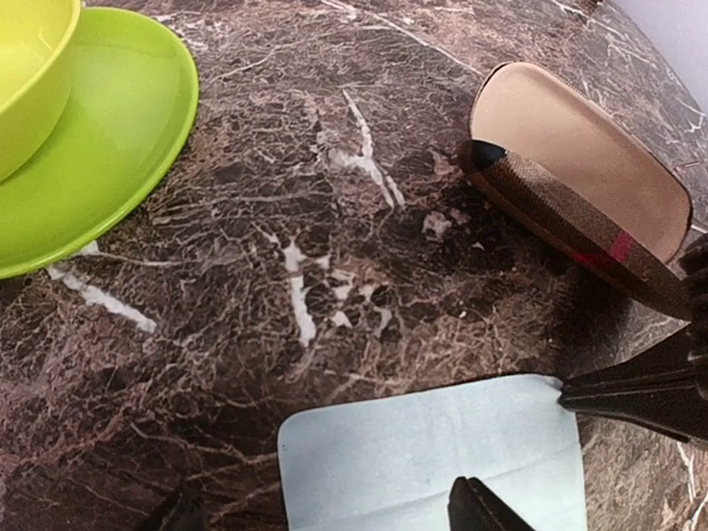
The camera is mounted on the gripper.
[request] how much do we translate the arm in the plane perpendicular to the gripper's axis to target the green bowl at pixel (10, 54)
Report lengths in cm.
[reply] left: 14.9 centimetres; up: 13.4 centimetres
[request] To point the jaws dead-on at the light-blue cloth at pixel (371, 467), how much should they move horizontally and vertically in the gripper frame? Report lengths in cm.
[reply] right: 1.5 centimetres; down: 2.5 centimetres
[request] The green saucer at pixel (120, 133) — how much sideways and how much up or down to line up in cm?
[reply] left: 8.6 centimetres; up: 8.5 centimetres
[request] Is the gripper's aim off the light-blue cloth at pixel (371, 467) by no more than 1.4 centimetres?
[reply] no
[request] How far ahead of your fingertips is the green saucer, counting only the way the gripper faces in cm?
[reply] 9.8 centimetres
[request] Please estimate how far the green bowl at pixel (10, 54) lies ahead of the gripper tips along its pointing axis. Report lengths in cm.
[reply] 10.1 centimetres
